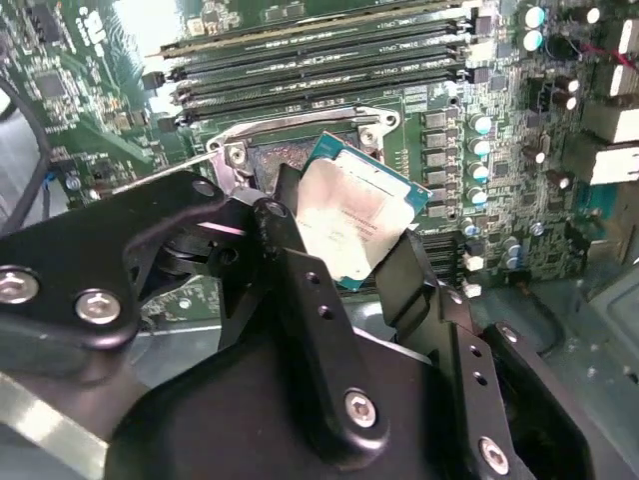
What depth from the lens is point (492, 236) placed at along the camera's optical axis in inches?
9.44

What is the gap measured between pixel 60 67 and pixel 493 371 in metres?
0.23

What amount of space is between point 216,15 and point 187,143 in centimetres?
6.6

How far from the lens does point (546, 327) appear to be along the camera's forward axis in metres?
0.22

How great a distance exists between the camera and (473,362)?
0.09 m

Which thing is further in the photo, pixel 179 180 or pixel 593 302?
pixel 593 302

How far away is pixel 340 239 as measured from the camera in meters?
0.14

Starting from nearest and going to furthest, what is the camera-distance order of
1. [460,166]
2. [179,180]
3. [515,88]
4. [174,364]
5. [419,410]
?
1. [419,410]
2. [179,180]
3. [515,88]
4. [460,166]
5. [174,364]

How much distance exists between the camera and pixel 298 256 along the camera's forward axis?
0.305 ft

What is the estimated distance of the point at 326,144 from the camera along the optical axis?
5.34 inches

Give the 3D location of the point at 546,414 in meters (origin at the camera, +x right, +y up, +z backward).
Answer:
(0.054, -0.042, -0.093)

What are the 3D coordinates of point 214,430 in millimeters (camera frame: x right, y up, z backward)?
(-15, -28, -56)

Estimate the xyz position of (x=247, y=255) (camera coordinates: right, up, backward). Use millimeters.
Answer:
(-20, -5, -111)

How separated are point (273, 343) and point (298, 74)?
0.15 m

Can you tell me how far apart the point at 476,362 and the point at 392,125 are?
0.14 m

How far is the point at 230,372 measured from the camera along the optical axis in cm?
6.6

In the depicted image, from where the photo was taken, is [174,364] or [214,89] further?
[174,364]

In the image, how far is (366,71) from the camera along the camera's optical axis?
0.630ft

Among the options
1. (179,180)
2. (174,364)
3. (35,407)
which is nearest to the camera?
(35,407)

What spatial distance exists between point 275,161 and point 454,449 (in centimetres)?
17.2

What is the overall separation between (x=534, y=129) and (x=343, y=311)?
7.10 inches

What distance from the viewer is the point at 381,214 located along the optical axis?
14.0 centimetres

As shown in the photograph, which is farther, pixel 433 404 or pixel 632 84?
pixel 632 84
